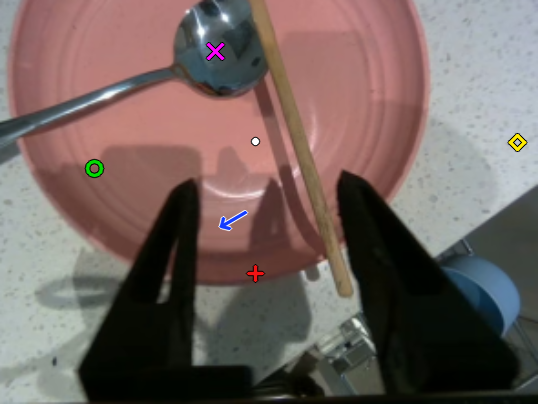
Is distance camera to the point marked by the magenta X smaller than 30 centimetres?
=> yes
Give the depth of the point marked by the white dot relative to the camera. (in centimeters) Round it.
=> Around 19 centimetres.
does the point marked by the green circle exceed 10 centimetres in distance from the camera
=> yes
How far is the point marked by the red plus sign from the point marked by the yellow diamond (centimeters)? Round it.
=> I get 16 centimetres.
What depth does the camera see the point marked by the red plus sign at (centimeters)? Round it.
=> Somewhere near 17 centimetres.
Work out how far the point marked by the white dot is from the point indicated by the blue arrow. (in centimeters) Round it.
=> About 5 centimetres apart.
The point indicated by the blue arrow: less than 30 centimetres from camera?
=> yes
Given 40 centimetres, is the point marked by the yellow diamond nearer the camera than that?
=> yes
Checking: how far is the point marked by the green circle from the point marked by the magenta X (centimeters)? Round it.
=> Somewhere around 8 centimetres.
